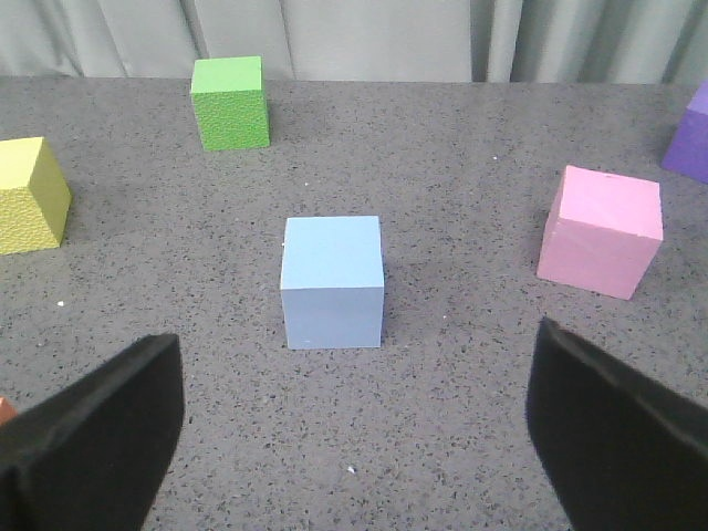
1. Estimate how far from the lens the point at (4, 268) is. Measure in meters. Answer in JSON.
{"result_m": 0.403}
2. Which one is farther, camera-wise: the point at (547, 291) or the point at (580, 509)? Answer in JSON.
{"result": "point at (547, 291)"}
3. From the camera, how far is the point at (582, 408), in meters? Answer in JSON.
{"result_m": 0.088}
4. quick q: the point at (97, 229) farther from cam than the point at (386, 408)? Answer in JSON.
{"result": true}
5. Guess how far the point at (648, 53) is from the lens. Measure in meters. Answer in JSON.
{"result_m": 0.583}
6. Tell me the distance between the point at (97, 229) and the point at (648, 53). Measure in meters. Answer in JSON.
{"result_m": 0.571}
